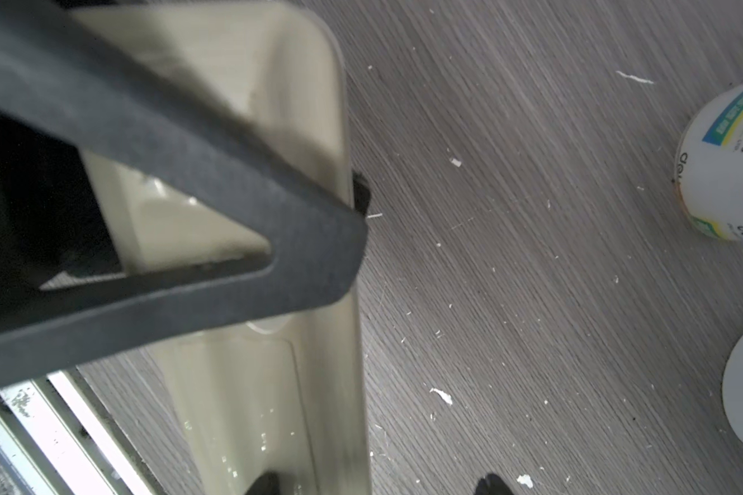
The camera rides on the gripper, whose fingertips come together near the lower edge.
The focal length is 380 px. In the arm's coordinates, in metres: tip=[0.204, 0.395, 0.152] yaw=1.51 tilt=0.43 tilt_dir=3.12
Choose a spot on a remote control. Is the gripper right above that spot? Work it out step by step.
Remote control: pixel (269, 393)
Spot straight below the gripper: (376, 475)
Gap right in the image ≈ -0.024 m
Gap up in the image ≈ 0.028 m
Image right, in the arm's axes = (cos(yaw), sin(yaw)) = (cos(1.51), sin(1.51)) = (0.061, 0.998)
Image up, in the arm's axes = (-sin(yaw), cos(yaw)) = (-0.998, 0.061)
Move = gap right × image right + gap up × image up = -0.024 × (0.061, 0.998) + 0.028 × (-0.998, 0.061) = (-0.029, -0.022) m
Goal = tip + move = (0.204, 0.395) + (-0.029, -0.022) = (0.175, 0.373) m
Distance to move = √((-0.029)² + (-0.022)²) = 0.036 m
Lined up (within 0.02 m)? 0.036 ≥ 0.02, so no
